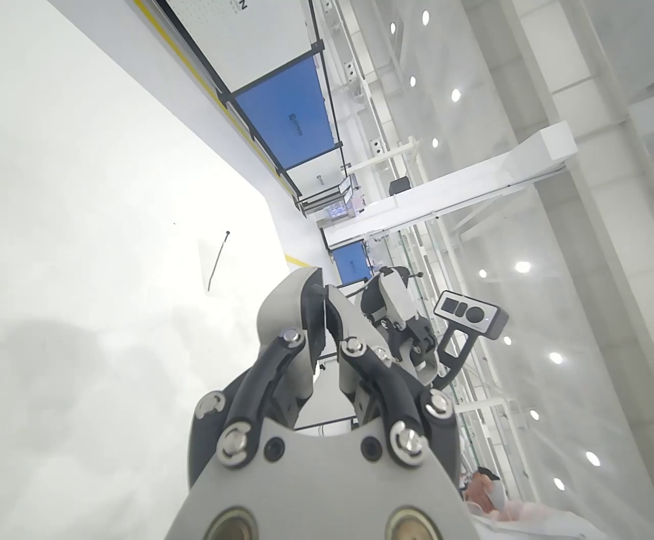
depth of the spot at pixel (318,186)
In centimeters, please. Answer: 259 centimeters from the camera.
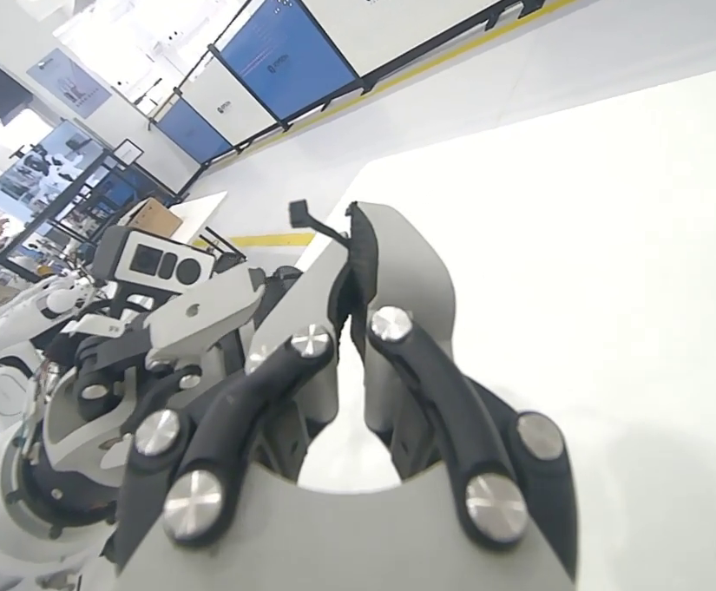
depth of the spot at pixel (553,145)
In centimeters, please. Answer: 39 centimeters from the camera.
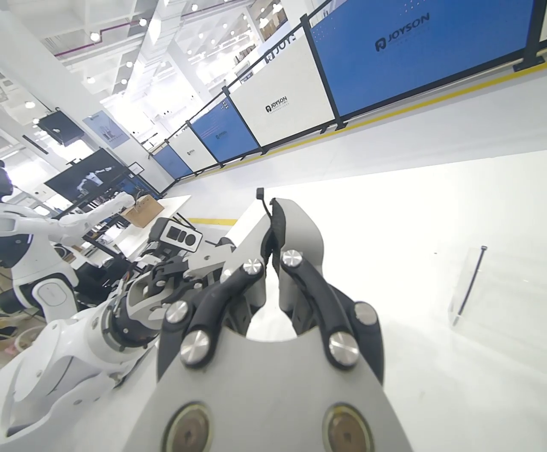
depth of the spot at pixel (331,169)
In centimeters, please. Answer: 190 centimeters from the camera.
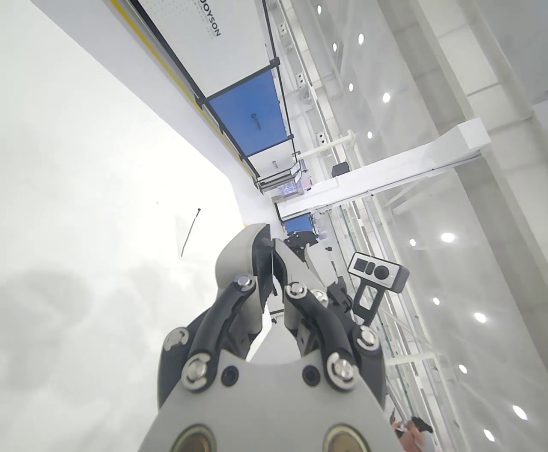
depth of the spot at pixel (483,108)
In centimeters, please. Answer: 237 centimeters from the camera.
